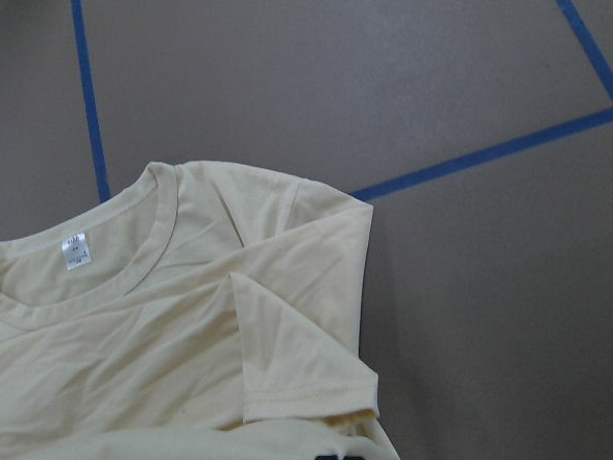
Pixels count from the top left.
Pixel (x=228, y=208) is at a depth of 37.2 cm.
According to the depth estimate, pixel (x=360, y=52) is 39.3 cm from the camera.
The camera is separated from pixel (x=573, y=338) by 30.9 cm.
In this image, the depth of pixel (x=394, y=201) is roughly 35.4 cm.
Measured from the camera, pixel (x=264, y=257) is 35.5 cm away.
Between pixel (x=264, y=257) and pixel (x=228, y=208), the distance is 5.0 cm.
